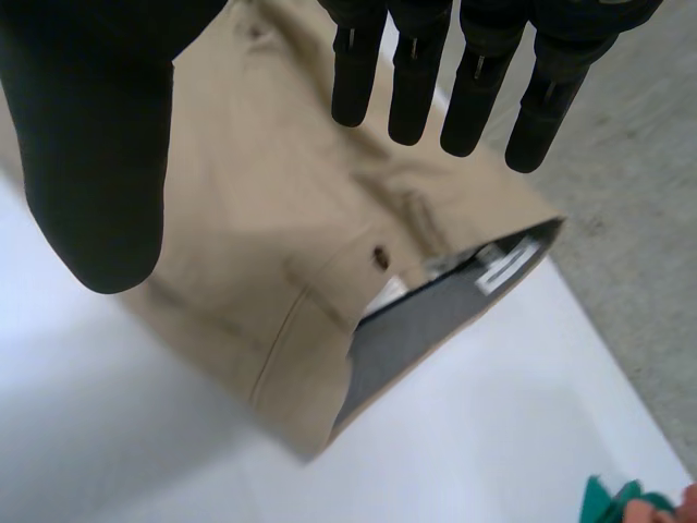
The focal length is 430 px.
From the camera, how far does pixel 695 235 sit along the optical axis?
500 millimetres

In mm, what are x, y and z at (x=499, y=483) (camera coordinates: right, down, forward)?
(106, 155, 293)

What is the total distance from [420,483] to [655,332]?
0.45 meters

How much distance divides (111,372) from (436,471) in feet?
0.64

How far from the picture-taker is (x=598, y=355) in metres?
0.54

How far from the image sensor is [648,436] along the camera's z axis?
1.640 feet

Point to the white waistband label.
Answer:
(506, 266)

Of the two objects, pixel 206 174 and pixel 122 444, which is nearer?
pixel 122 444

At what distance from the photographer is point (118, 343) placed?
18.8cm

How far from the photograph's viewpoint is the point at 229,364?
0.715 ft

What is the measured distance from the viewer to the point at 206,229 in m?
0.25

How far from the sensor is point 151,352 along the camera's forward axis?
0.20 metres

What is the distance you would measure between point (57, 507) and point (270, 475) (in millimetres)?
85

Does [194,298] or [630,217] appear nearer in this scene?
[194,298]

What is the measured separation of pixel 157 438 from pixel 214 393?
0.03m

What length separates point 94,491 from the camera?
15.6 cm

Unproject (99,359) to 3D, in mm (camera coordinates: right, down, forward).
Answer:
(-104, 43, 181)

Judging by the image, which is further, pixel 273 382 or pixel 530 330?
pixel 530 330
